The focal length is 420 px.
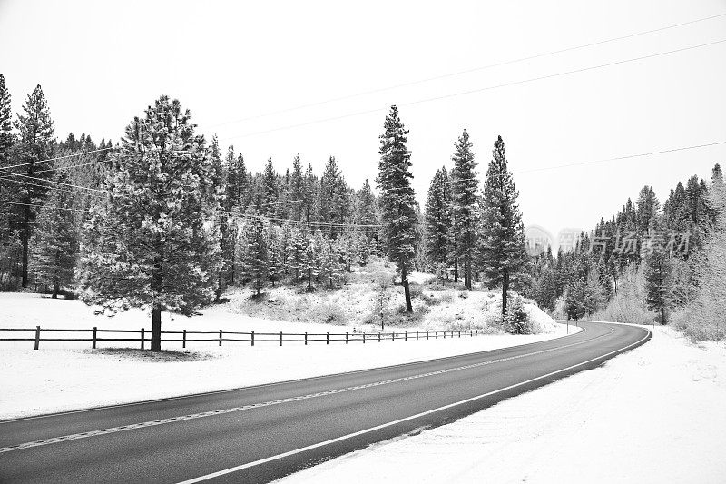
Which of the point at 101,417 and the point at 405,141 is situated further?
the point at 405,141

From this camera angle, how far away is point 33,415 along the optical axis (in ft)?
32.9

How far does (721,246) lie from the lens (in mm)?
26938

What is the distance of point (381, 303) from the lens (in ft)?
157

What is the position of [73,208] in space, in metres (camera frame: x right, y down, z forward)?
(-30.99, -3.59, 44.72)

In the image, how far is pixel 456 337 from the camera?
3859cm

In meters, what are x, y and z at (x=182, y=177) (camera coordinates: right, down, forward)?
(-9.14, -3.27, 21.23)

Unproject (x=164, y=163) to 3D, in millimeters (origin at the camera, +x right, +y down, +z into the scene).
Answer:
(-10174, -4004, 21469)

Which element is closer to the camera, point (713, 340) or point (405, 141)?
point (713, 340)

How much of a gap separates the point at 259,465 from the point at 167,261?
54.1ft

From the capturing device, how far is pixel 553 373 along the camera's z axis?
1723 cm

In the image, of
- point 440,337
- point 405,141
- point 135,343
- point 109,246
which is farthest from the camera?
point 405,141

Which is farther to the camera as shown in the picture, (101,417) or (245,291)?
(245,291)

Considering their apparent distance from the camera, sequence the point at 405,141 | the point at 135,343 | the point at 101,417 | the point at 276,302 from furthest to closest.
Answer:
1. the point at 276,302
2. the point at 405,141
3. the point at 135,343
4. the point at 101,417

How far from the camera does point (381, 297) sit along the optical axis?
48.7m

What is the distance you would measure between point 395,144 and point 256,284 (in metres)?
42.4

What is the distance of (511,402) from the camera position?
11484mm

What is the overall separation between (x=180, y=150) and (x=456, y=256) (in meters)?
42.1

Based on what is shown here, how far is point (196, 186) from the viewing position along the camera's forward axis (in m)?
21.4

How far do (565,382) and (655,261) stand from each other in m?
68.8

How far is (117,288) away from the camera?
20.2 m

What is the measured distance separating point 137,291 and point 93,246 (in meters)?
3.23

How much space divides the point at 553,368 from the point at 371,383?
9.25m
